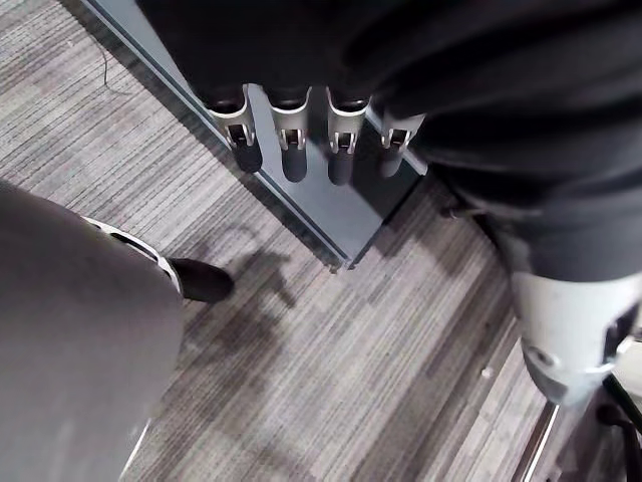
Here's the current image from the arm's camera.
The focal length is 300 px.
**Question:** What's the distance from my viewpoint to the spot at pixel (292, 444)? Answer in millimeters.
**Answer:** 580 mm.

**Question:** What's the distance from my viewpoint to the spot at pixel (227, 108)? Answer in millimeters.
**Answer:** 108 mm.

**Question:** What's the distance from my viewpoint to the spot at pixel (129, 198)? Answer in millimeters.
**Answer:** 507 mm.

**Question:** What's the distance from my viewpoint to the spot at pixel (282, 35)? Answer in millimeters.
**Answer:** 64 mm.

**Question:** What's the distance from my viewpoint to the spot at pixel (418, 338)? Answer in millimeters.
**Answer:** 695 mm.

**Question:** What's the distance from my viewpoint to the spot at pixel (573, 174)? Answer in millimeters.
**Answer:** 65 mm.

